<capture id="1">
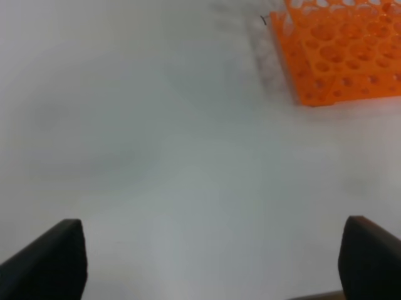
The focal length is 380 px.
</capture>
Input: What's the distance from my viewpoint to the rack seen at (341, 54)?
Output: Approx. 44.5 cm
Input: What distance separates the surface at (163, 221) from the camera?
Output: Approx. 42.1 cm
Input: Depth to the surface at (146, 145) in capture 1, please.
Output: Approx. 46.1 cm
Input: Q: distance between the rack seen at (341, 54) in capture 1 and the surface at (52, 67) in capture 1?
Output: Approx. 36.2 cm
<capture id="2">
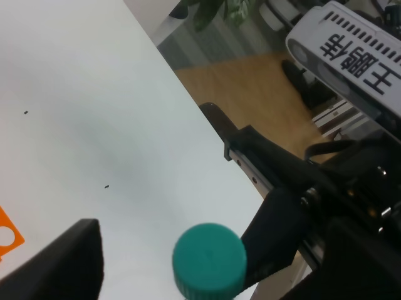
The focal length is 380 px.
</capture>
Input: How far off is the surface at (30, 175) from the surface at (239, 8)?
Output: Approx. 99.6 cm
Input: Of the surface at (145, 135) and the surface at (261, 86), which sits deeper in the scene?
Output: The surface at (261, 86)
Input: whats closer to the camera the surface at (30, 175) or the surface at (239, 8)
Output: The surface at (30, 175)
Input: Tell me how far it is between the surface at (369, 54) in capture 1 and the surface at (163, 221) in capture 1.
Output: Approx. 30.4 cm
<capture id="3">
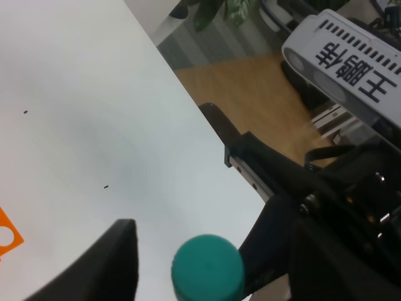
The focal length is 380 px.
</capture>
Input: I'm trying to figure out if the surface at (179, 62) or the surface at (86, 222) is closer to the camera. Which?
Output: The surface at (86, 222)
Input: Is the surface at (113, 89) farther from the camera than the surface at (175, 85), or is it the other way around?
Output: The surface at (175, 85)
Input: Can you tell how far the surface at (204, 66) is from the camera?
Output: Approx. 254.6 cm
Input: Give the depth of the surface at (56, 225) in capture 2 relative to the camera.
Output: Approx. 40.4 cm
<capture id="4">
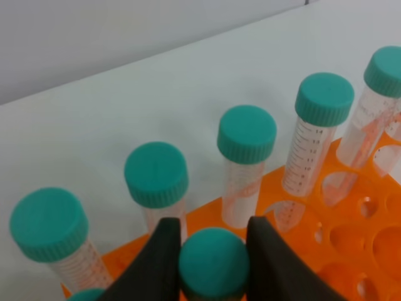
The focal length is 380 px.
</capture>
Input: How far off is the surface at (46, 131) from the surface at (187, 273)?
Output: Approx. 23.2 cm
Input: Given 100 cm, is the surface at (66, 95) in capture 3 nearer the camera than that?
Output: Yep
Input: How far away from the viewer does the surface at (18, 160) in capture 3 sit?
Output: Approx. 41.4 cm
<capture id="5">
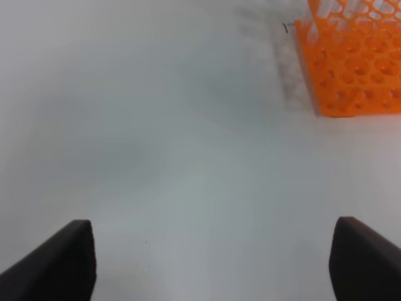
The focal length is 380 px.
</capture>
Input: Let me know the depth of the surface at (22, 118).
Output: Approx. 46.9 cm
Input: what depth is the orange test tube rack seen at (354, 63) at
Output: Approx. 44.0 cm
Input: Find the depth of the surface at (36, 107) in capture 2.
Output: Approx. 46.4 cm
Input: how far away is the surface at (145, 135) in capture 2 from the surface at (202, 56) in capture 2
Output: Approx. 205.6 cm
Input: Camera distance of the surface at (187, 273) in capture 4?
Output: Approx. 9.9 cm
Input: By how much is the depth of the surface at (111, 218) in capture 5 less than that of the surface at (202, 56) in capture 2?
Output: 211.0 cm
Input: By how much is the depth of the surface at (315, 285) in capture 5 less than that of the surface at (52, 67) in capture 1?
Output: 10.2 cm
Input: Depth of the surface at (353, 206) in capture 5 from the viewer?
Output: Approx. 44.5 cm
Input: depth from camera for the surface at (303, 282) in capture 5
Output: Approx. 40.3 cm
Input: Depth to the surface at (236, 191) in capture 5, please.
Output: Approx. 44.3 cm
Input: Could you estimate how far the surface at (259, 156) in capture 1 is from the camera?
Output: Approx. 46.2 cm
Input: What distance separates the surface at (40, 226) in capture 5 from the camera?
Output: Approx. 41.1 cm
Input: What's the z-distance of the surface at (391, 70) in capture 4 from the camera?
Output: Approx. 14.5 cm
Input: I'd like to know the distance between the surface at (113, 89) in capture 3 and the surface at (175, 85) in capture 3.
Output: Approx. 14.4 cm
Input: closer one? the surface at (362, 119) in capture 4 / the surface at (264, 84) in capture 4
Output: The surface at (362, 119) in capture 4
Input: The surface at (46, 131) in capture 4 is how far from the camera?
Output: Approx. 29.6 cm
